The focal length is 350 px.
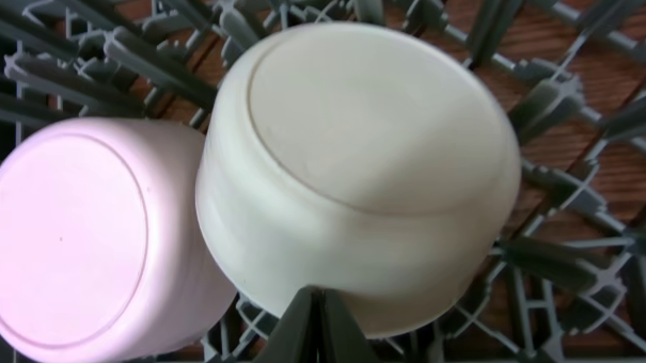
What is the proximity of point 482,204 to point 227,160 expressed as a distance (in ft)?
0.233

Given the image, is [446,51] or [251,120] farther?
[446,51]

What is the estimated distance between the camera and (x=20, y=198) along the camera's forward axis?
130 millimetres

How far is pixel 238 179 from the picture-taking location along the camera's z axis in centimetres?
9.3

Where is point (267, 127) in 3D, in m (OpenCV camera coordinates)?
(-0.015, -0.015, 0.093)

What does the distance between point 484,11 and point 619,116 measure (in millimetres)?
75

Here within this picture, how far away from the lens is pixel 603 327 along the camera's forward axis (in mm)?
159

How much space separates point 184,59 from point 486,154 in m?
0.192

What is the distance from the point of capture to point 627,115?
5.82 inches

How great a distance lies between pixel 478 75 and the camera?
0.618ft

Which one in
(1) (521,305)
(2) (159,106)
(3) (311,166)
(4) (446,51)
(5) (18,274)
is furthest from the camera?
(2) (159,106)

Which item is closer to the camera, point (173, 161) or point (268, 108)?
point (268, 108)

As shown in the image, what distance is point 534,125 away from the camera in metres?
0.115

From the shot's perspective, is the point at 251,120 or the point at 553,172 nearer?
the point at 251,120

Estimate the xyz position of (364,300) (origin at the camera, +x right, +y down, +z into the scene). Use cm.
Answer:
(1.2, 3.3, 9.7)

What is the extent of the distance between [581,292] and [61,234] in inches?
6.85

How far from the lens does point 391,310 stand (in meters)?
0.101

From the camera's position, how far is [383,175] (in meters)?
0.094

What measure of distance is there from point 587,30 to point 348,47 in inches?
5.45

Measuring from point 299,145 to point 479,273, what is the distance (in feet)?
0.388

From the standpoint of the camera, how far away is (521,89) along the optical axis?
183mm

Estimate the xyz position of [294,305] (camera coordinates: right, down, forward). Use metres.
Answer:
(-0.007, 0.029, 0.080)

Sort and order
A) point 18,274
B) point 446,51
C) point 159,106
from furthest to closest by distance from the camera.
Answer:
point 159,106, point 446,51, point 18,274
